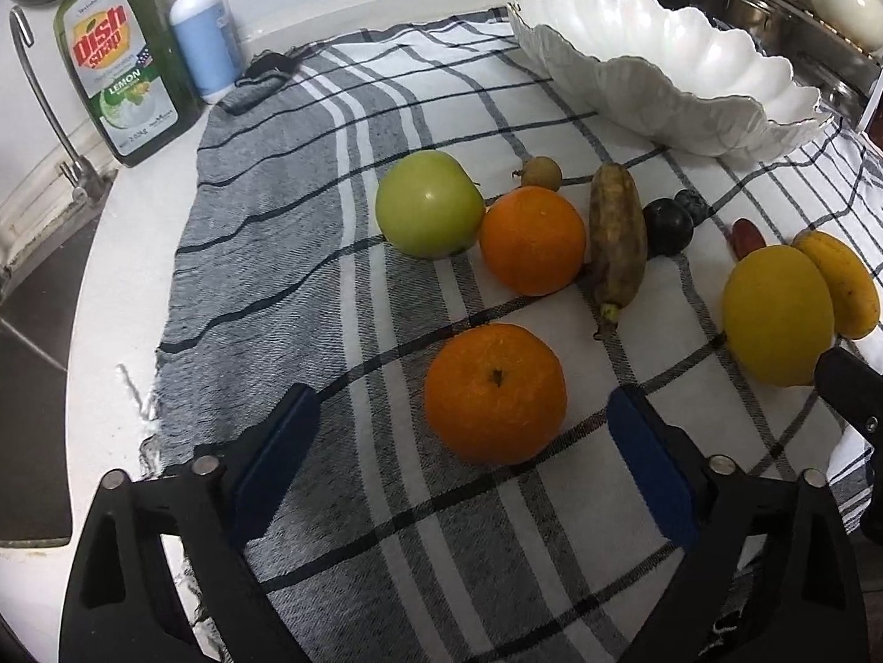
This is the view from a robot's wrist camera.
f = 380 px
### Pick true or false: the green apple is to the right of the blueberry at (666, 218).
A) false
B) true
A)

### Suppose the green apple leans over sideways onto the blueberry. Which side of the green apple should be propped, left or right, camera's view?
A) right
B) left
A)

